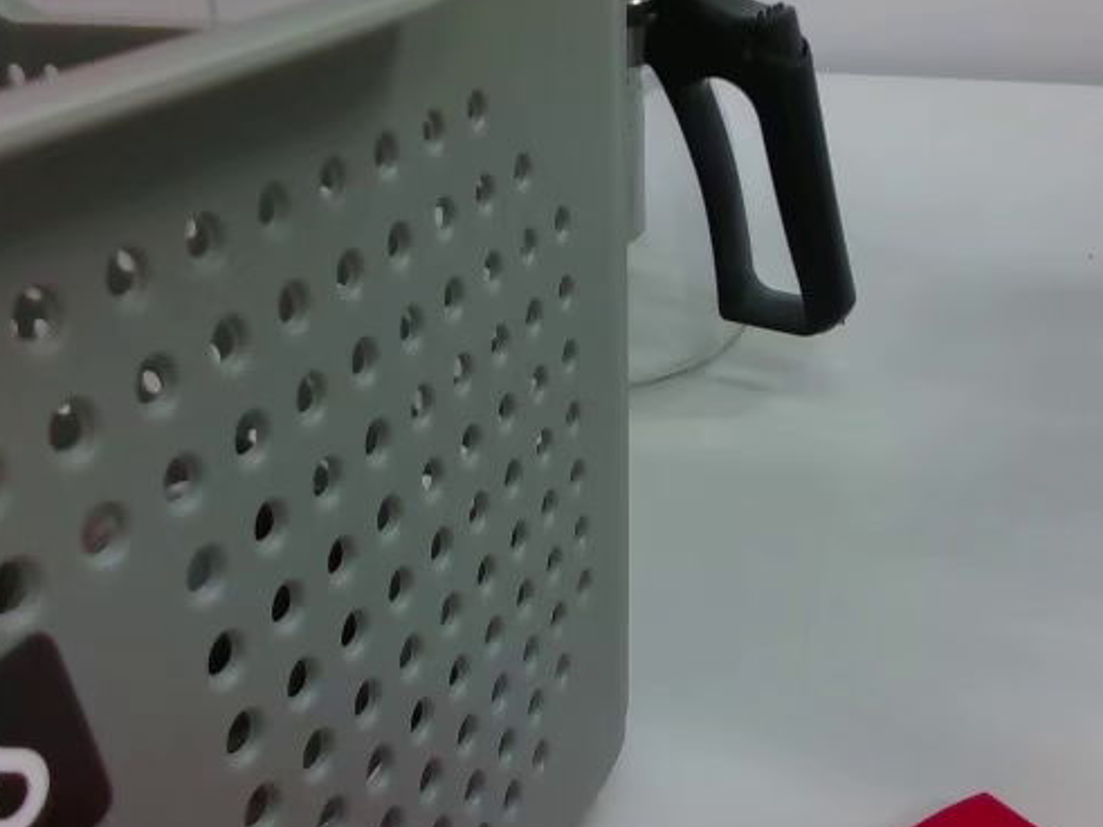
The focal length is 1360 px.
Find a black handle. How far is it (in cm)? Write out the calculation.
Location: (710, 32)
Endpoints: (695, 159), (823, 130)
Size in pixels = √((823 - 695)² + (159 - 130)²) = 131 px
Actual size ≈ 3.8 cm
Distance from the camera = focal length · actual size / size in pixels = 1360 · 3.8 / 131 = 39.5 cm
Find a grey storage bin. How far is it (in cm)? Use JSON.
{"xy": [254, 351], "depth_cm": 13.7}
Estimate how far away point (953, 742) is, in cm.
27.7
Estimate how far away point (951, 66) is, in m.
0.749
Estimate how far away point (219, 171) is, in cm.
12.8
